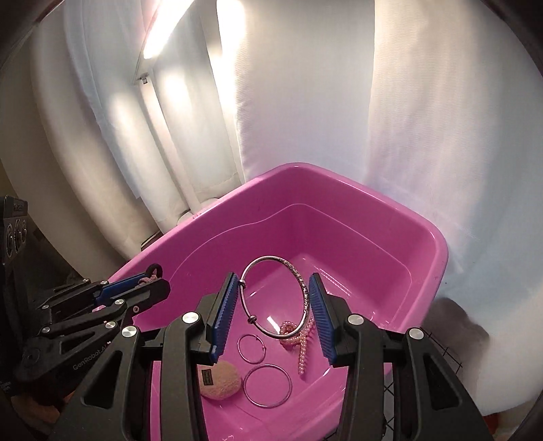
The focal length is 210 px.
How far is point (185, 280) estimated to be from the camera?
0.271 metres

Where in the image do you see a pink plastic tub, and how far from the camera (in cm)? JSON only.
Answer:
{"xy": [437, 257], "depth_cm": 14.9}

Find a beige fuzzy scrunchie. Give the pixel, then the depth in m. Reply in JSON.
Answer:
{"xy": [221, 379], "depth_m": 0.231}

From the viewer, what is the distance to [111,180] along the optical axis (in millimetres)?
396

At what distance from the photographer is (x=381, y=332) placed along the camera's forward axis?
0.227 ft

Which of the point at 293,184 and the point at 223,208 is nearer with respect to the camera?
the point at 223,208

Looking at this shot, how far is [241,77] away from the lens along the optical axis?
0.590 ft

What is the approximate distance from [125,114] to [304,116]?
35.3 cm

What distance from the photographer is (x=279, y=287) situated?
36.9 centimetres

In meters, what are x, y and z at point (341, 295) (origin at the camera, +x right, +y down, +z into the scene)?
(0.118, 0.109, 0.335)

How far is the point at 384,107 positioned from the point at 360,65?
0.071 meters

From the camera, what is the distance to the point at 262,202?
0.298m

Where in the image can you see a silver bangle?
(301, 281)

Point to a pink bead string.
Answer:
[300, 339]

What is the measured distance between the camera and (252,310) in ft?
1.128

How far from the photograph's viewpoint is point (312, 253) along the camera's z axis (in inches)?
15.14

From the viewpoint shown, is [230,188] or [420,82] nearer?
[420,82]

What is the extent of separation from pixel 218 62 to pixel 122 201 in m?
0.410

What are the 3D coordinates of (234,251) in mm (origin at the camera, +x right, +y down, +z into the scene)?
(-57, 30, 308)

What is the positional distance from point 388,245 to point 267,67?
25.4cm

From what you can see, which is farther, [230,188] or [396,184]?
[230,188]
